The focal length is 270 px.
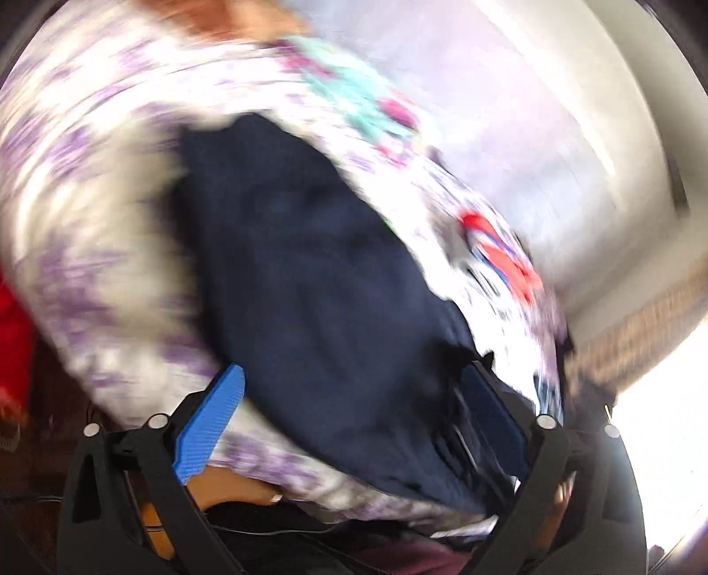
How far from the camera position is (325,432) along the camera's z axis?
14.1 centimetres

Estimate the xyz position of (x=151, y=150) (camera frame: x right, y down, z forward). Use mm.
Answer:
(-135, -95, 129)

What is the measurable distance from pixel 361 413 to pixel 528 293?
56.5 cm

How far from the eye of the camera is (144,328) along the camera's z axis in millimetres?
105

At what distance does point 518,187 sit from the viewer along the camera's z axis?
2.682 ft

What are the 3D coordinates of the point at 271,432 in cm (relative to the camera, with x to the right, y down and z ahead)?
(-4.6, 8.1, 13.7)

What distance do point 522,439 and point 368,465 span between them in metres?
0.121

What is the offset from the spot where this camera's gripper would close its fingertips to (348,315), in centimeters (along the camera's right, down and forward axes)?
(-0.2, -2.0, 3.6)

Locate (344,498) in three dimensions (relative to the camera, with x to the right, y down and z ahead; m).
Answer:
(-0.006, 0.169, 0.176)

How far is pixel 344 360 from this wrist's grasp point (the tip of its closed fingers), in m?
0.028

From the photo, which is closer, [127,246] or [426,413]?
[127,246]

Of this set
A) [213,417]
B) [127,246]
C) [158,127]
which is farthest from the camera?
[158,127]

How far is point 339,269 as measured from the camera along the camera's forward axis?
0.171m

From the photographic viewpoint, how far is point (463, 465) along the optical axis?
19.9cm

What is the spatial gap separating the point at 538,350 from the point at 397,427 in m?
0.975

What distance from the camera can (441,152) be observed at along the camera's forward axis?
86.6cm

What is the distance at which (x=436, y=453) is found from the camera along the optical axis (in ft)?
0.632

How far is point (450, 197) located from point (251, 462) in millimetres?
894

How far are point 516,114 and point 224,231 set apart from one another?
1.032 metres

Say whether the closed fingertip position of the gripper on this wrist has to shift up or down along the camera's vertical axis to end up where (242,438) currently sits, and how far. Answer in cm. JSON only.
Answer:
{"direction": "down", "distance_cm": 5.0}

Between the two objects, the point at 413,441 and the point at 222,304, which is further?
the point at 413,441

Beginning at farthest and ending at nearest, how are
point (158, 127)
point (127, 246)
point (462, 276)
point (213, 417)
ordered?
point (462, 276)
point (158, 127)
point (127, 246)
point (213, 417)

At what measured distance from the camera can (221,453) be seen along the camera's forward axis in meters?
0.128

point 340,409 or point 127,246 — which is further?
point 340,409

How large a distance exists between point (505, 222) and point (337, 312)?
3.219 ft

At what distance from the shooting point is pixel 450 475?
0.621 ft

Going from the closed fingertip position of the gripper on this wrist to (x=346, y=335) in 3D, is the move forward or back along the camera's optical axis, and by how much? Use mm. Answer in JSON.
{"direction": "forward", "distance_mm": 32}
